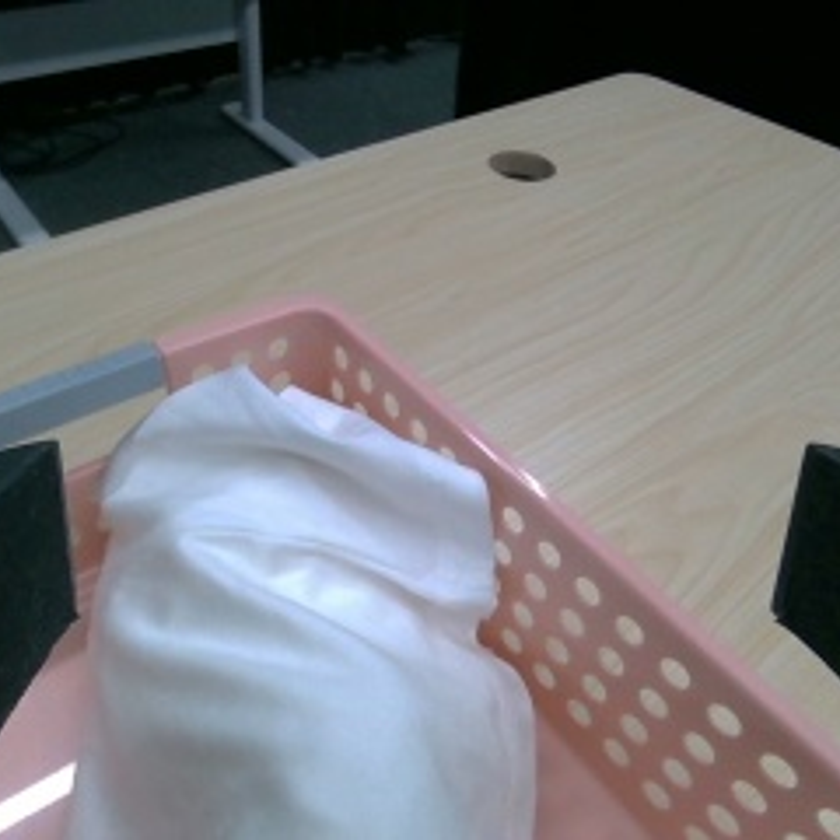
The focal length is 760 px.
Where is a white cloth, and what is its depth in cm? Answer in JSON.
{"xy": [313, 715], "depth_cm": 17.6}
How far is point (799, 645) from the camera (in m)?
0.283
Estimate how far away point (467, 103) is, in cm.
185.4
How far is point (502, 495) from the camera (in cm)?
23.0
